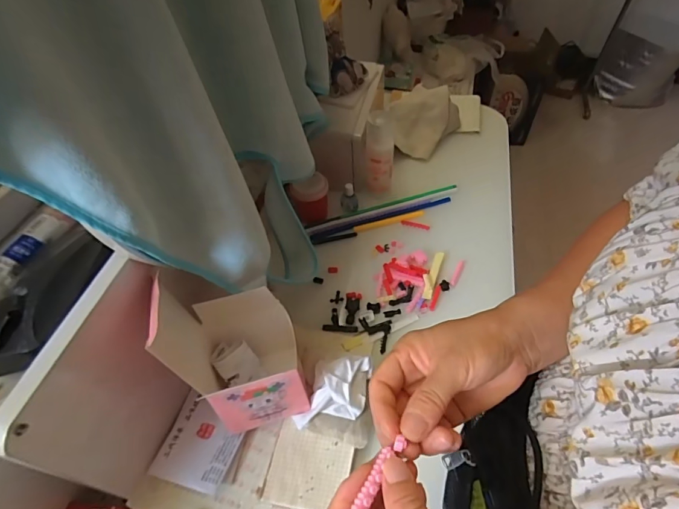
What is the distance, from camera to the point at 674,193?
21.7 cm

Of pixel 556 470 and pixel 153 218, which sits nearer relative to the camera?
pixel 556 470

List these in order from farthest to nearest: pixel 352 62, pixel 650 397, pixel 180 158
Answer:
pixel 352 62 > pixel 180 158 > pixel 650 397

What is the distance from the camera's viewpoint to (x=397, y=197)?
726 millimetres

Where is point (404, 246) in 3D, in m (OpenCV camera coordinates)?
(0.106, -0.013, 0.654)

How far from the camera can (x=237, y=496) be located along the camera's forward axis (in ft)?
1.485

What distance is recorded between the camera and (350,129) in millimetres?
669

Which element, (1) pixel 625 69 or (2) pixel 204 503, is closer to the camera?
(2) pixel 204 503

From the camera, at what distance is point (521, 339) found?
278mm

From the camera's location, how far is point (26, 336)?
345mm

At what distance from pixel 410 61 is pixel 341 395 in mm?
1473

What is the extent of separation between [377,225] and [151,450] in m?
0.434

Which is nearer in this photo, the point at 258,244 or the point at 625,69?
the point at 258,244

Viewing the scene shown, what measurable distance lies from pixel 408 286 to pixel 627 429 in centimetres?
43.1

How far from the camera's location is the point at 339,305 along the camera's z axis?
0.592m

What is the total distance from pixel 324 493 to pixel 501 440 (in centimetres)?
21.5

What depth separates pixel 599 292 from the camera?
22.8 centimetres

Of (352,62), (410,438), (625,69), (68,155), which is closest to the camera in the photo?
(410,438)

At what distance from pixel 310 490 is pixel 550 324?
0.310 m

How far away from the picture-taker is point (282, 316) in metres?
0.499

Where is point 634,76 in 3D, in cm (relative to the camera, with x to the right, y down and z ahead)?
(166.7, -101.1, 217.2)

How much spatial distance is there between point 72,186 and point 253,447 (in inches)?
13.33

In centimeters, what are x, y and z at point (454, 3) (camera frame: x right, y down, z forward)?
(49.7, -107.9, 172.5)
